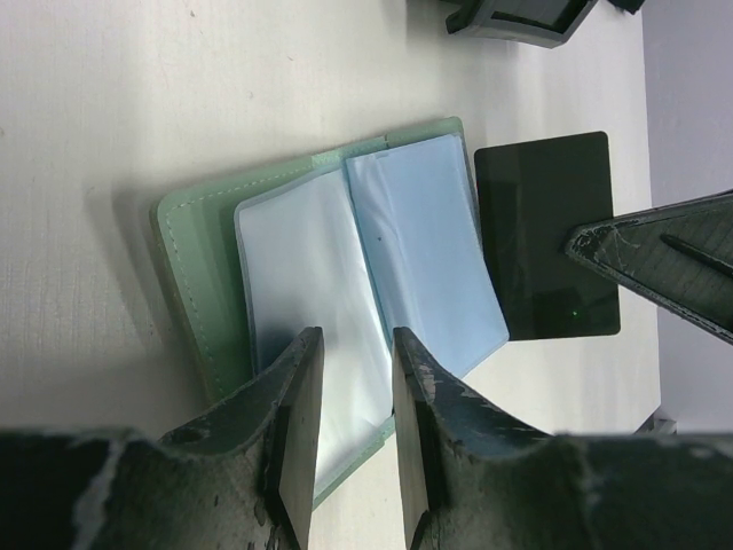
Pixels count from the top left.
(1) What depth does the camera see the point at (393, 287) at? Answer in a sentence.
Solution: In this image, the depth of the point at (393, 287) is roughly 17.9 cm.
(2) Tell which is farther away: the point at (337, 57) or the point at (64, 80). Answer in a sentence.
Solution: As for the point at (337, 57) and the point at (64, 80), the farther away is the point at (337, 57).
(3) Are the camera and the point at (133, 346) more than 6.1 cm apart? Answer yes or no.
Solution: Yes.
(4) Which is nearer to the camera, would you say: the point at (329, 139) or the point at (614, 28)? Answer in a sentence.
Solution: Checking the point at (329, 139) against the point at (614, 28), the one with less depth is the point at (329, 139).
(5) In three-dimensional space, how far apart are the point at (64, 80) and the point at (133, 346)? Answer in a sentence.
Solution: Going straight from the point at (64, 80) to the point at (133, 346) covers 6.0 cm.
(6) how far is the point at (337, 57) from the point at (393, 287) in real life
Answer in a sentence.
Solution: The distance from the point at (393, 287) to the point at (337, 57) is 8.3 cm.
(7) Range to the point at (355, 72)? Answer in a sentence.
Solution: Looking through the camera, the point at (355, 72) is about 17.9 cm away.
